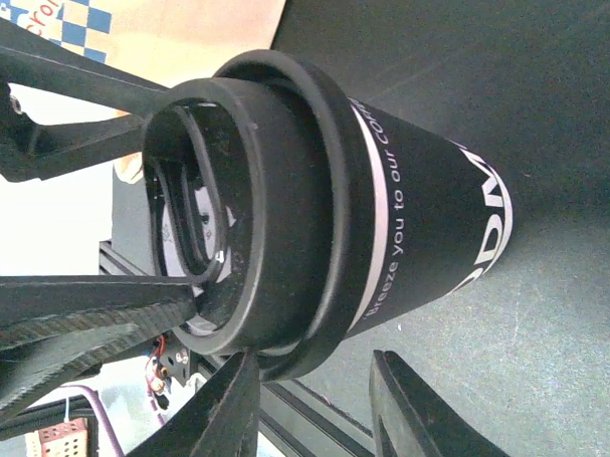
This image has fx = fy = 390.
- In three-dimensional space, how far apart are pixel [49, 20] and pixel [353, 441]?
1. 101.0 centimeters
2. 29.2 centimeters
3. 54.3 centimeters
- 2.
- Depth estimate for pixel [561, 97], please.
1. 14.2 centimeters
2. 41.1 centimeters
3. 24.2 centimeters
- 1.
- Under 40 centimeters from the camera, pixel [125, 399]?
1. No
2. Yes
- 1.
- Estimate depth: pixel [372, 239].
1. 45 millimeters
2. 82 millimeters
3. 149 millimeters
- 2.
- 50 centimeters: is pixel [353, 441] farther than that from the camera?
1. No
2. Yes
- 1.
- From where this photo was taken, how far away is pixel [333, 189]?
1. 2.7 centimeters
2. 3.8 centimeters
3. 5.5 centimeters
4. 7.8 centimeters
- 4.
